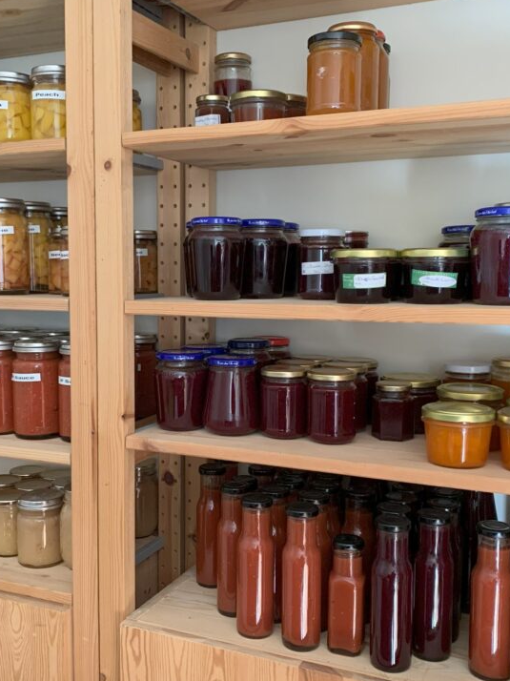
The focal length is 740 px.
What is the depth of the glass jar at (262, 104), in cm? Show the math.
Endpoints: (230, 106), (286, 102)
Real size ≈ 10.9 cm
Size in the image = √((286 - 230)² + (106 - 102)²) = 56 px
Distance = focal length × real size / size in the image = 740 × 10.9 / 56 = 144.0 cm
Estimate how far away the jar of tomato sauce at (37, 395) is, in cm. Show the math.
Endpoints: (35, 337), (35, 439)
Real size ≈ 22.7 cm
Size in the image = 439 - 337 = 102 px
Distance = focal length × real size / size in the image = 740 × 22.7 / 102 = 164.7 cm
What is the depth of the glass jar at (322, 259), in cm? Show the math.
Endpoints: (322, 228), (318, 300)
Real size ≈ 13.9 cm
Size in the image = √((322 - 318)² + (300 - 228)²) = 72 px
Distance = focal length × real size / size in the image = 740 × 13.9 / 72 = 142.9 cm
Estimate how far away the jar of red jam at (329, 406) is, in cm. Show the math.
Endpoints: (332, 367), (332, 444)
Real size ≈ 14.4 cm
Size in the image = 444 - 367 = 77 px
Distance = focal length × real size / size in the image = 740 × 14.4 / 77 = 138.4 cm
